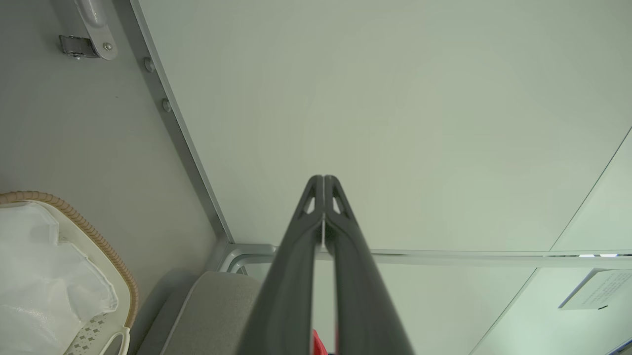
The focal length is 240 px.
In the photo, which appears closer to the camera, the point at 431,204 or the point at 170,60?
the point at 170,60

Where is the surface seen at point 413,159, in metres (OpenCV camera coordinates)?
(0.250, -0.023, 0.621)

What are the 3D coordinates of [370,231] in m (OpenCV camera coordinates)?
(0.179, 0.209, 0.797)

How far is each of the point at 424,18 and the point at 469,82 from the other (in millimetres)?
164

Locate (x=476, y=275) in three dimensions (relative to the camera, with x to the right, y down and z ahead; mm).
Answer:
(568, 382, 833)

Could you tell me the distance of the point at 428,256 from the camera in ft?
2.724

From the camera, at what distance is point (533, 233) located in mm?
701

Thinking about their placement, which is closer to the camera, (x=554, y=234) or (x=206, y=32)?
(x=206, y=32)

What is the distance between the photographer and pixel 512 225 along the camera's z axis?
2.268ft

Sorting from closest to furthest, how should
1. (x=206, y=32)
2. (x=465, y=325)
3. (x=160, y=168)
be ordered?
(x=206, y=32)
(x=160, y=168)
(x=465, y=325)

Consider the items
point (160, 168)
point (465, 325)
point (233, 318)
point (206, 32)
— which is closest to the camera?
point (206, 32)

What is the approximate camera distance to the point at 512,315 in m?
0.944

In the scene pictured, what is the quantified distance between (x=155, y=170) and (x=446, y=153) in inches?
29.86

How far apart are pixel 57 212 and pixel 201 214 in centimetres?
55.8

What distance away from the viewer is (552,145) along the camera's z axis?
1.770 ft

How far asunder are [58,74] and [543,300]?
5.150 ft

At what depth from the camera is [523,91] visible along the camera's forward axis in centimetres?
48.5

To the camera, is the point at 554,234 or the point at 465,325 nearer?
the point at 554,234

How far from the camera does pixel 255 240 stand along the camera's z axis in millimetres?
883

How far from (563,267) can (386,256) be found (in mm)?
571

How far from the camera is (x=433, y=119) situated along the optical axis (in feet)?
1.812

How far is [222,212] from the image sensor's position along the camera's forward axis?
0.812 metres

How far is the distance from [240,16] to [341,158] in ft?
1.311
